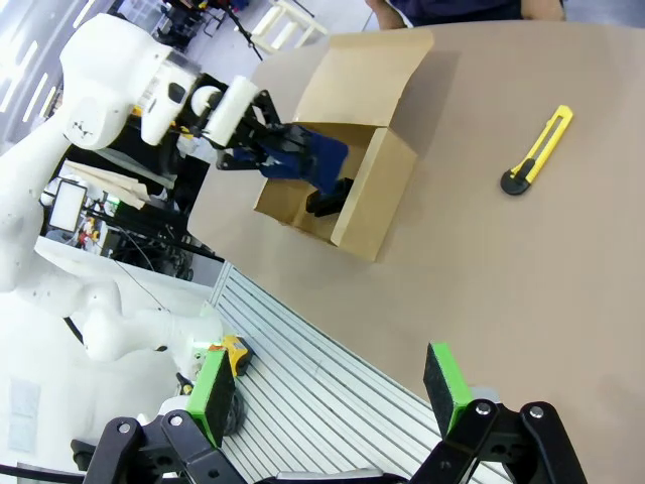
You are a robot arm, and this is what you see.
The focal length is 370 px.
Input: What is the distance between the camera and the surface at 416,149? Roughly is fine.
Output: 54 cm
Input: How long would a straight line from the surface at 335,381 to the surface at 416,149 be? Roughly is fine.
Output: 46 cm
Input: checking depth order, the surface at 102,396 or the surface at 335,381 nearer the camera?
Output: The surface at 335,381
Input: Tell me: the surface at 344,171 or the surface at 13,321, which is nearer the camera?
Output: The surface at 344,171
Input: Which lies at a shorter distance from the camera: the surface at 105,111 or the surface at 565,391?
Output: The surface at 565,391
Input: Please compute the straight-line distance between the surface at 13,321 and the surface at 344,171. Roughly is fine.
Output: 191 cm
